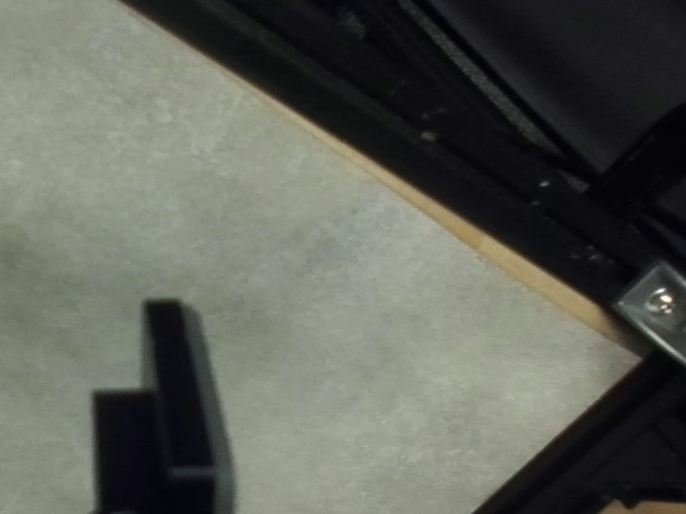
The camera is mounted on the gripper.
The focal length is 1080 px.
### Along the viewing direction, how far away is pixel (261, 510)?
36.0 cm

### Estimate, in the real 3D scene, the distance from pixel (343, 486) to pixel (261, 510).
2.8 cm

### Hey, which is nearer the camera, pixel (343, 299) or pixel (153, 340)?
pixel (153, 340)

